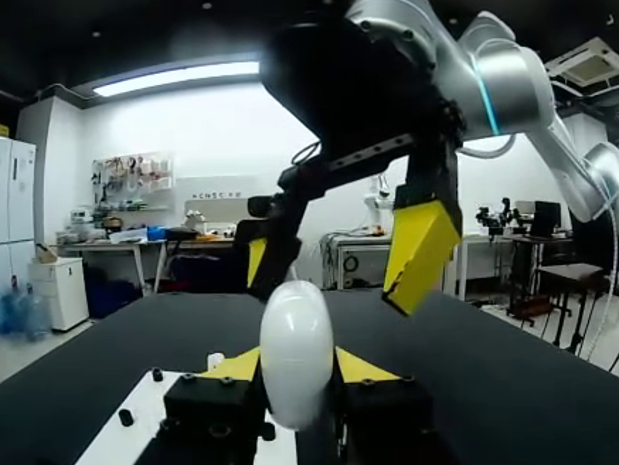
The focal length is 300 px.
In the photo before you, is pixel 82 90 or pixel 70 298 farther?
pixel 82 90

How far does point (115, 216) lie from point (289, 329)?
3.62 meters

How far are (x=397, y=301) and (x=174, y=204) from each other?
326.2 cm

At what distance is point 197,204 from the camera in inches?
118.09

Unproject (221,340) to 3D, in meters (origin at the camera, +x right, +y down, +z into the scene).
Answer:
(-0.124, 0.153, 0.391)

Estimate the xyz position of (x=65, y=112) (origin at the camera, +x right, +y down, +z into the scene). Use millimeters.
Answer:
(-3043, -1531, 2596)

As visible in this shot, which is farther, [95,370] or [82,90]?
[82,90]

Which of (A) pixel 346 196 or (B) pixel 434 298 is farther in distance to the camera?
(A) pixel 346 196

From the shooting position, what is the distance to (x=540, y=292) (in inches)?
105.32

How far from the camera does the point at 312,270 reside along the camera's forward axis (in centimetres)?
301.4

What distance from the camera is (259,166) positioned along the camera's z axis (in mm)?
3062

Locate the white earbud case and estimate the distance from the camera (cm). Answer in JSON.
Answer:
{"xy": [295, 350], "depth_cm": 10.3}

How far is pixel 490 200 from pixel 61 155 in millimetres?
5257

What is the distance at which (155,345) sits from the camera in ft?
1.18

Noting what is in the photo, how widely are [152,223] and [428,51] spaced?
10.876ft

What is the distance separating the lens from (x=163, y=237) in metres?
2.55

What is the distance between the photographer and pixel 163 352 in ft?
1.11

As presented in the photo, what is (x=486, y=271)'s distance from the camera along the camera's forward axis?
3.16 m
